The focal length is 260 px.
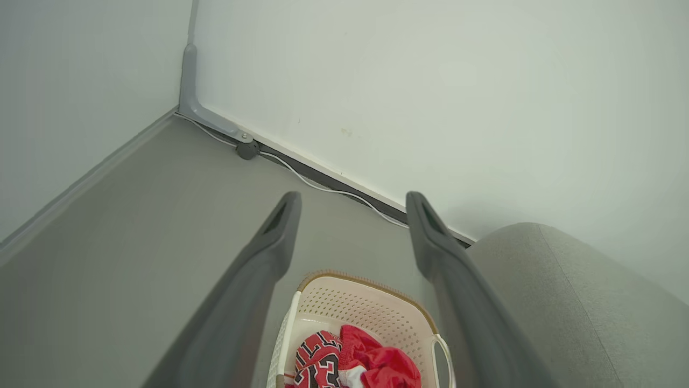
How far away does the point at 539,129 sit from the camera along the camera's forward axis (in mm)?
583

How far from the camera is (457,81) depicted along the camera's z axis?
54.2 centimetres

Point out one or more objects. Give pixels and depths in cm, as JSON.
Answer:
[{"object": "basket", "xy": [371, 307], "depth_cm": 48.4}]

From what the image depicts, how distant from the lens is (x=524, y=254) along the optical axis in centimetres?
53.8

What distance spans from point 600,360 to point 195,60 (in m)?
0.89

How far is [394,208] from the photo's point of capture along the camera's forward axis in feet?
2.54

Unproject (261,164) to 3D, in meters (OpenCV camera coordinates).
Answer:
(-0.215, -0.055, 0.683)

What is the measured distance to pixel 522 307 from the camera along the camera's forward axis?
0.48 metres

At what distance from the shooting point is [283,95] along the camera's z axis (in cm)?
60.0

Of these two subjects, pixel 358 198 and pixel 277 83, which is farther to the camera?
pixel 358 198

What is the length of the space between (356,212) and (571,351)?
511mm

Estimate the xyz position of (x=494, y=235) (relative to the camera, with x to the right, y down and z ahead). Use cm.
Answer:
(36.8, 12.2, 63.2)

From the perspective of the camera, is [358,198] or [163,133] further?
[358,198]

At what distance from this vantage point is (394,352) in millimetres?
413

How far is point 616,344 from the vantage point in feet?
1.23

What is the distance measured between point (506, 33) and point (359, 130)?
1.132ft

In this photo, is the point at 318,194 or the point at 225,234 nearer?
the point at 225,234

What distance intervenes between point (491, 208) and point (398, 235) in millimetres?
277
